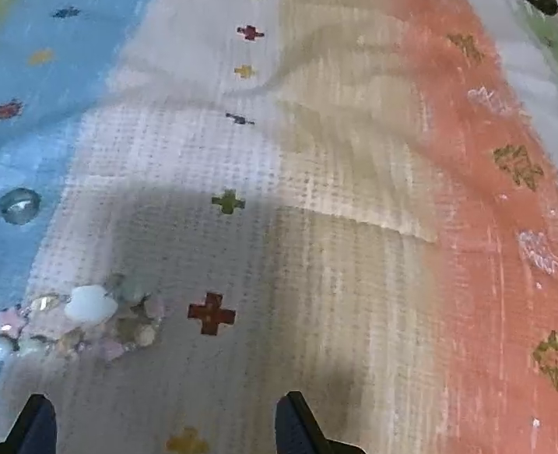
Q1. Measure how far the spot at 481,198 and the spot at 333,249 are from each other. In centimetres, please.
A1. 11.0 centimetres

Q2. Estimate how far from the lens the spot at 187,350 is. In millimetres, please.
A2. 188 millimetres

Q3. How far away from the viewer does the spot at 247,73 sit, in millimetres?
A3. 297 millimetres

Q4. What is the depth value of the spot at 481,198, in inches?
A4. 10.7 inches

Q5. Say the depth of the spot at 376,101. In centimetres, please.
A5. 30.1 centimetres

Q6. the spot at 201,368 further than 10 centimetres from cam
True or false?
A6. true

